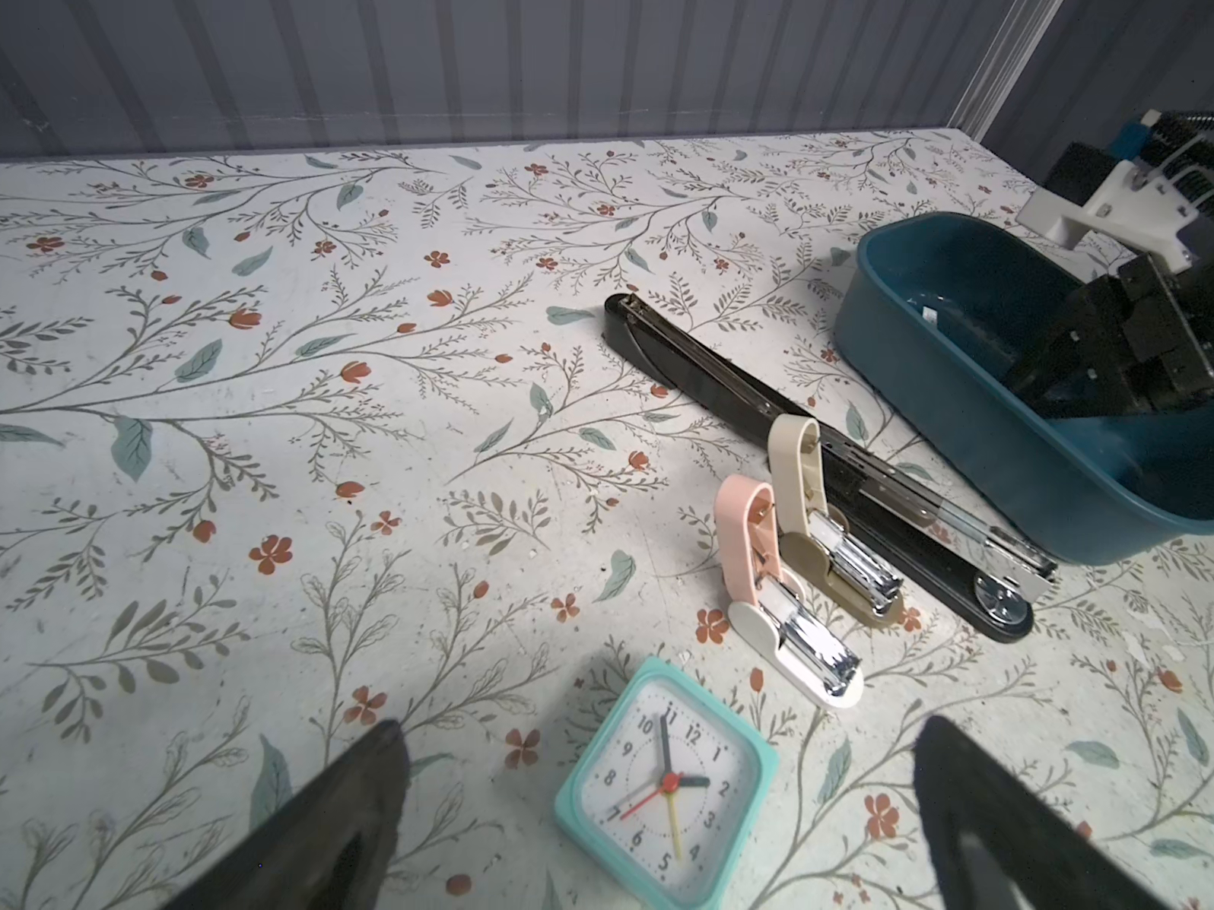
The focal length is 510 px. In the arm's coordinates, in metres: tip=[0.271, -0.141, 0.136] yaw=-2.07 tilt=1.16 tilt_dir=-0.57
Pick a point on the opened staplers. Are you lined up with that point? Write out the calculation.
Opened staplers: at (789, 581)
Spot straight below the gripper: (609, 821)
Offset right in the image ≈ 0.082 m
Offset up in the image ≈ 0.090 m
Image right, in the arm's axes = (cos(yaw), sin(yaw)) = (cos(-2.07), sin(-2.07)) = (-0.479, -0.878)
Image up, in the arm's axes = (-sin(yaw), cos(yaw)) = (0.878, -0.479)
Move = offset right × image right + offset up × image up = 0.082 × (-0.479, -0.878) + 0.090 × (0.878, -0.479) = (0.040, -0.115) m
Goal = tip + move = (0.271, -0.141) + (0.040, -0.115) = (0.311, -0.256) m
Distance to move = √(0.040² + (-0.115)²) = 0.122 m
Lined up (within 0.02 m)? 0.122 ≥ 0.02, so no
